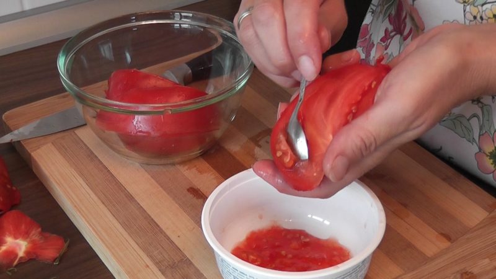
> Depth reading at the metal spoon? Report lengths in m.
0.812 m.
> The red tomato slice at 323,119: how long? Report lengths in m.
0.112 m.
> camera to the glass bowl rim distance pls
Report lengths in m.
0.884 m.
